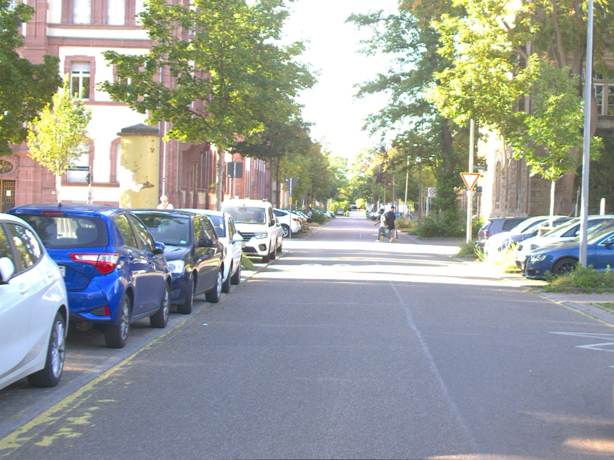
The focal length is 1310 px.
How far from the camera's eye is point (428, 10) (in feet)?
213

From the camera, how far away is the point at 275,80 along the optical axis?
33.7 meters

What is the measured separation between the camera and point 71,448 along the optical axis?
846 centimetres

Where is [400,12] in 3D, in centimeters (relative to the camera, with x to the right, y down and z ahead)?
(558, -1292, 7824)

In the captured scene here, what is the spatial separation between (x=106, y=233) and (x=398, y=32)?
62.4 meters

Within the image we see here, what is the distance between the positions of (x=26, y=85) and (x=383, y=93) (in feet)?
109

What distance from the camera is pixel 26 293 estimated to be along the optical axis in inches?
376

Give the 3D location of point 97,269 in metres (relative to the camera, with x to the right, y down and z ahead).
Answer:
(-2.16, 0.41, 13.60)

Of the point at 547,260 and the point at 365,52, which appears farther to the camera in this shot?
the point at 365,52

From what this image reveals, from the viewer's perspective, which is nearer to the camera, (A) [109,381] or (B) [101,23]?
(A) [109,381]

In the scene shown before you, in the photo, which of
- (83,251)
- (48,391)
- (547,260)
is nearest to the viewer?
(48,391)

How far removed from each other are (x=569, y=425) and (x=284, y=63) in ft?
86.8

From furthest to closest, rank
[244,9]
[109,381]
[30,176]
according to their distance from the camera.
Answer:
[30,176] → [244,9] → [109,381]

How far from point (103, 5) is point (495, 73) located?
101ft

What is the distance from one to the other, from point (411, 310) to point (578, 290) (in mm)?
6508

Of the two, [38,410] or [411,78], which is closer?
[38,410]

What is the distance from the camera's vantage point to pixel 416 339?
15.7 meters

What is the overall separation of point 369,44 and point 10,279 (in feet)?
221

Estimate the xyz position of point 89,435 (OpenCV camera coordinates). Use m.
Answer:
(-1.47, 1.38, 8.87)

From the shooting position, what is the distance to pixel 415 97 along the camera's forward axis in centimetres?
7952

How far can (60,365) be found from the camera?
1074 centimetres

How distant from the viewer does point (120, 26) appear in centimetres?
7042

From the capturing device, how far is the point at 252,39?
32103 millimetres
